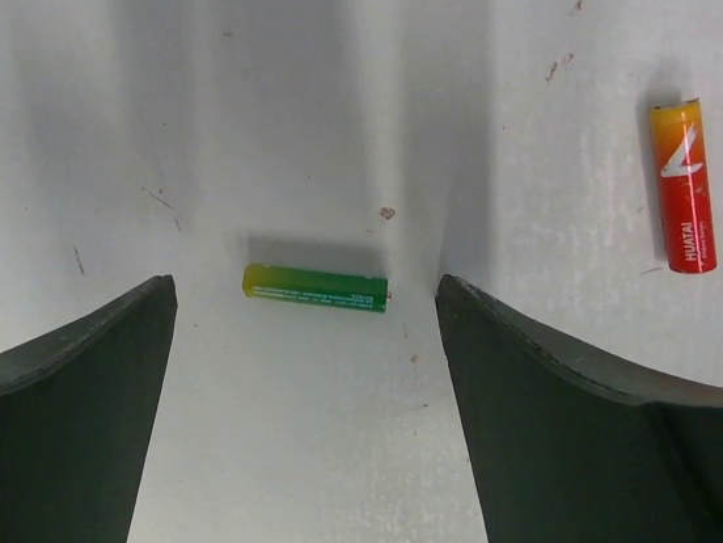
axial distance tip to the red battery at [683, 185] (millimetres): 5
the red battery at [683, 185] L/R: right
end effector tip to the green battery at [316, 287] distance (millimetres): 5
